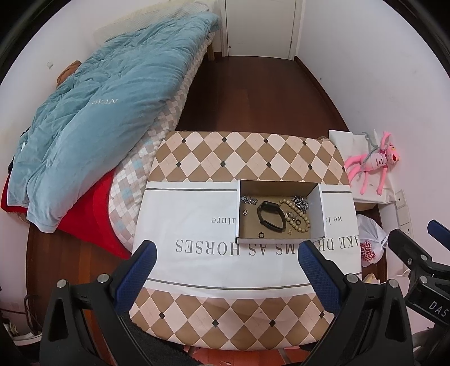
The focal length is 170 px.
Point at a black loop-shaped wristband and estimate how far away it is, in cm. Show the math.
Position in the image: (267, 206)
Edge pixels: (268, 228), (275, 203)
Size in the image = √((275 − 268)² + (228 − 203)²) = 26 px
Real size ≈ 5.6 cm
Distance = focal length × real size ÷ size in the image = 170 × 5.6 ÷ 26 = 36.6 cm
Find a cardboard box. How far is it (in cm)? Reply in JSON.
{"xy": [272, 191], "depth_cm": 38.3}
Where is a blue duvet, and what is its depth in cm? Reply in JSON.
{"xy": [88, 125], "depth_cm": 32.1}
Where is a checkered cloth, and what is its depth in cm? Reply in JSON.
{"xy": [242, 324], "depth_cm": 28.1}
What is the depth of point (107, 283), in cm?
6.0
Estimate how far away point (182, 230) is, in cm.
37.9
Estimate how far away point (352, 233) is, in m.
0.350
